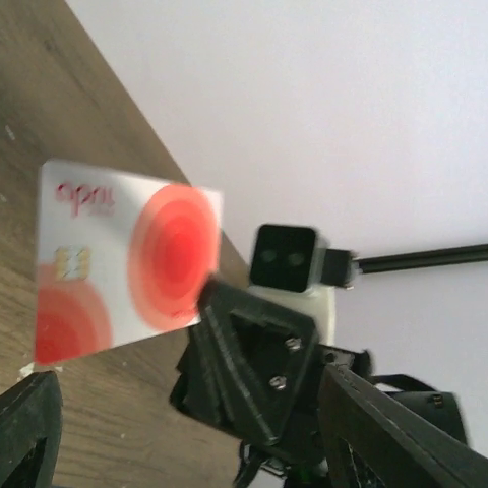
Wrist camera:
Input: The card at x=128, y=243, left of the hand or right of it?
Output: left
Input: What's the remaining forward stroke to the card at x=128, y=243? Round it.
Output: 4 cm
